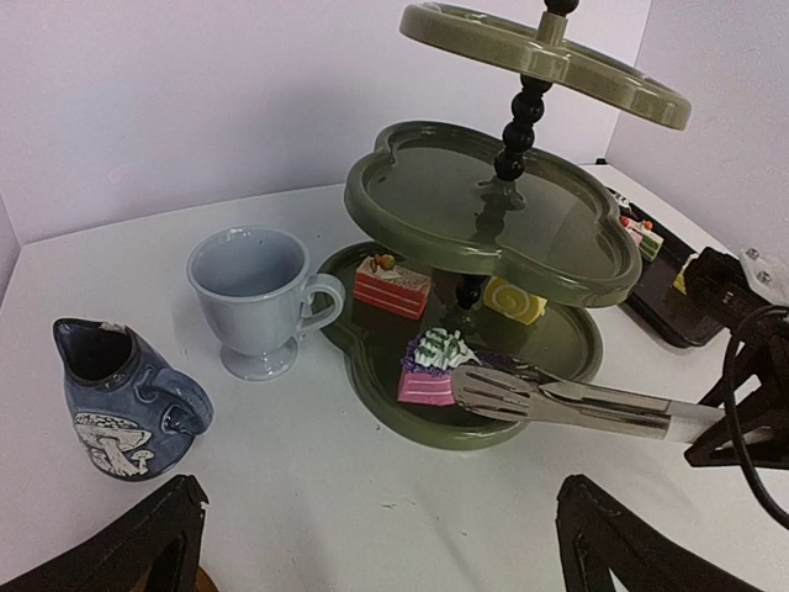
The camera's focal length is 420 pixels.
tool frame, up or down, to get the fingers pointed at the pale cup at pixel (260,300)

down

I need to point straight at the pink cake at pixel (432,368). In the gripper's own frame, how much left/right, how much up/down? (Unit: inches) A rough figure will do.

right 1in and down 3in

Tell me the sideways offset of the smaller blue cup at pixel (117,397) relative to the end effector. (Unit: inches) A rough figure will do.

left 6in

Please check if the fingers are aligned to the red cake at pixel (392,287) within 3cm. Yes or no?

no

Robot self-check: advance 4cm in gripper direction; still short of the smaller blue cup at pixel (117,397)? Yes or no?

yes

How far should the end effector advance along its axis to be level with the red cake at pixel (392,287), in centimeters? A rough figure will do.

27cm

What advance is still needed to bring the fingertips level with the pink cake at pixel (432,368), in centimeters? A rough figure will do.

16cm

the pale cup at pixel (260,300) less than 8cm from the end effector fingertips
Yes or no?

no

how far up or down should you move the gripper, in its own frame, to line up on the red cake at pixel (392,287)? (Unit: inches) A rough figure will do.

down 3in

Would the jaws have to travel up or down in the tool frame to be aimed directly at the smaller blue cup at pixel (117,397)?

down

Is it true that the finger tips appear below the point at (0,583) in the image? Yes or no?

no

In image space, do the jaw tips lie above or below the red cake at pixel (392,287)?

below

